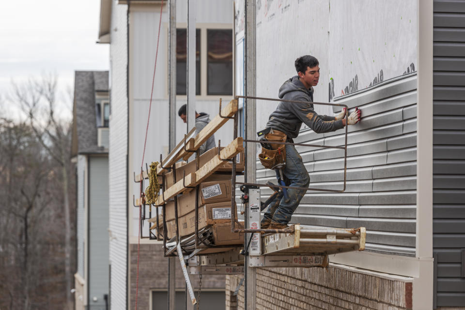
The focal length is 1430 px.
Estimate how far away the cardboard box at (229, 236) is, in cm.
1626.3
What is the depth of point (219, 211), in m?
16.154
